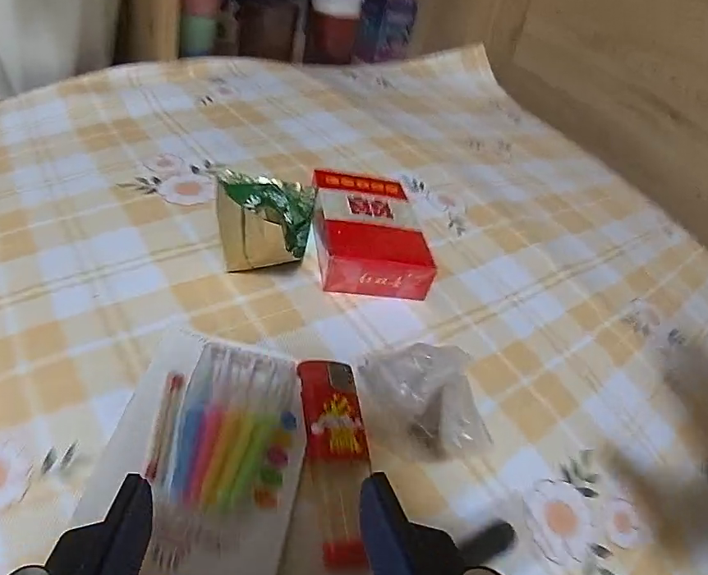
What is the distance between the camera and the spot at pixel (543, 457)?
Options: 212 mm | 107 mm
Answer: 212 mm
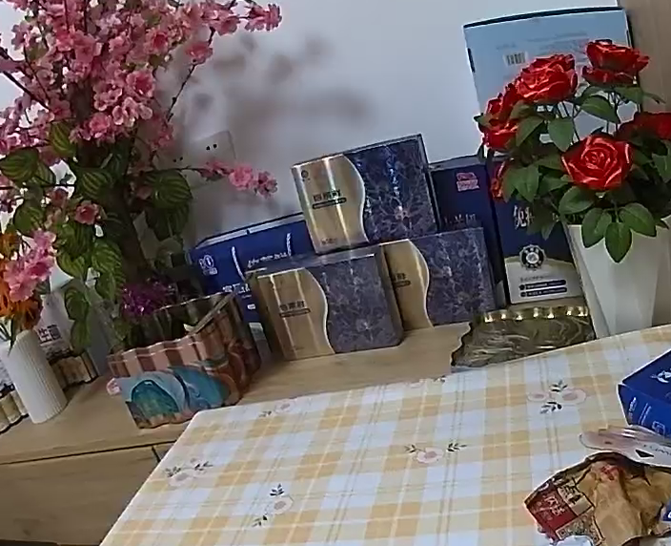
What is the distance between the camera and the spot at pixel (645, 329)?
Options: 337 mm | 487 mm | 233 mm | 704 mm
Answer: 704 mm
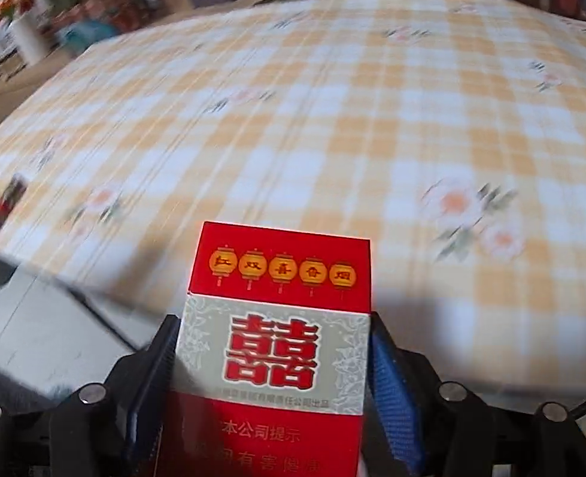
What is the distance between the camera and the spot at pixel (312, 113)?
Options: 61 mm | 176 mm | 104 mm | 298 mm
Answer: 298 mm
